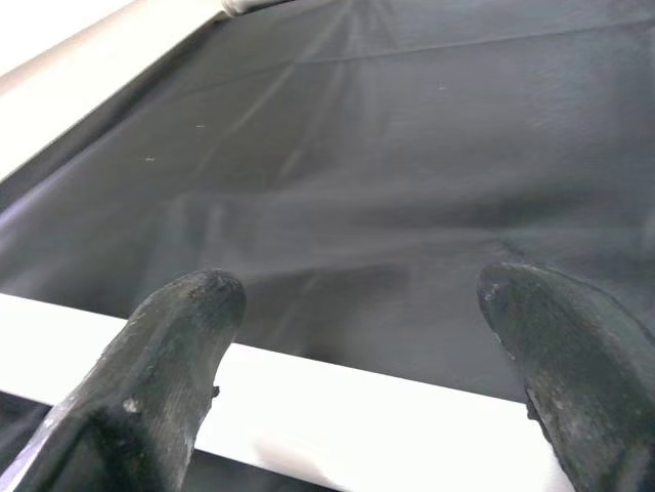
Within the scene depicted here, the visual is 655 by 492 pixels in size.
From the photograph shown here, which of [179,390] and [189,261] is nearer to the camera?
[179,390]

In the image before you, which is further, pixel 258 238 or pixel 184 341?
pixel 258 238

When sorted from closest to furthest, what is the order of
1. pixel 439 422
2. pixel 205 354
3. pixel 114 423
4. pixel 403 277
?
pixel 114 423 → pixel 205 354 → pixel 439 422 → pixel 403 277

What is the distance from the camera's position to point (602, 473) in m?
0.064

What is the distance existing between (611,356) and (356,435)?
0.261 feet

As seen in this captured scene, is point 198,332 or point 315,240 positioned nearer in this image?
point 198,332

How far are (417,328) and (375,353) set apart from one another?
18 millimetres

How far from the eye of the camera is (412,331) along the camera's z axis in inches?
5.97

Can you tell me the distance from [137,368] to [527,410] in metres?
0.093

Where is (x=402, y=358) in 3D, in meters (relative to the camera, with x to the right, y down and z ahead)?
(0.026, 0.041, 0.145)

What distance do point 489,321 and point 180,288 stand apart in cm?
7.2

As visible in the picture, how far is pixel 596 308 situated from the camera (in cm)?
7.0

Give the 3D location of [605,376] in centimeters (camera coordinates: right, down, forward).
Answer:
(4.2, 2.0, 6.2)

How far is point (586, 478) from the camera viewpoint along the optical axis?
0.221ft

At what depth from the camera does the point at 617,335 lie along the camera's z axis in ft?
0.209

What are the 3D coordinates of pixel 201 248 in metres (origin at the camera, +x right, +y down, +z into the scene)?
(-0.071, 0.004, 0.229)

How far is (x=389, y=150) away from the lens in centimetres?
24.7

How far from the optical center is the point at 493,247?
0.560 feet

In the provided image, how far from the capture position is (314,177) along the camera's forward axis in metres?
0.250

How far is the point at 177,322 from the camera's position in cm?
7.2

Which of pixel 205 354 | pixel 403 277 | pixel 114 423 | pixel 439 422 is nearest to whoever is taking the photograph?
pixel 114 423

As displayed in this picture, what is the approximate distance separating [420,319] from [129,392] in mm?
115

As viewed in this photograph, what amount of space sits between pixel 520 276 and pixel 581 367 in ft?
0.081
